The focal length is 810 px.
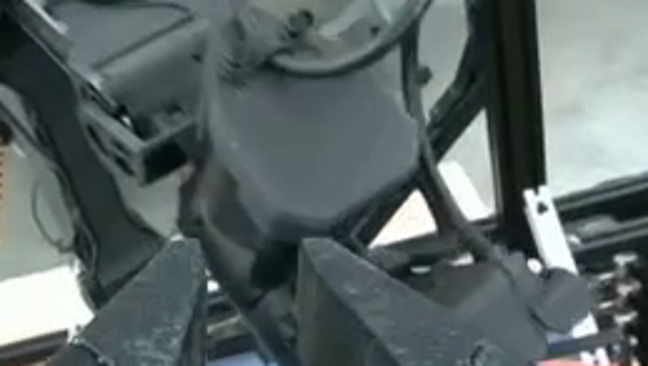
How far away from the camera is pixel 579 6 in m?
2.79

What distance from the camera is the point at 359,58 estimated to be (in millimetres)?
280

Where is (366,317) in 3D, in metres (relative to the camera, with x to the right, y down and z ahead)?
(0.004, 0.013, 0.083)

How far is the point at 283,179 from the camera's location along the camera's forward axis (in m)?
0.27

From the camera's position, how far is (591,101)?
235.2 cm

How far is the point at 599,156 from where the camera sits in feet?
7.10

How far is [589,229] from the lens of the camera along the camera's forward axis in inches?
32.85

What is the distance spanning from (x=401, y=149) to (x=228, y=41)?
7.0 cm

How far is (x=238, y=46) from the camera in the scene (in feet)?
0.93

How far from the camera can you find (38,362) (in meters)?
0.83

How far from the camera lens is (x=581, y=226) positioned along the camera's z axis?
83.6 cm

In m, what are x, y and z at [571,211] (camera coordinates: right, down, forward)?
(0.234, 0.026, 0.844)

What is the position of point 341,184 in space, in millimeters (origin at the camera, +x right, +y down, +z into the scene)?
(4, 0, 266)
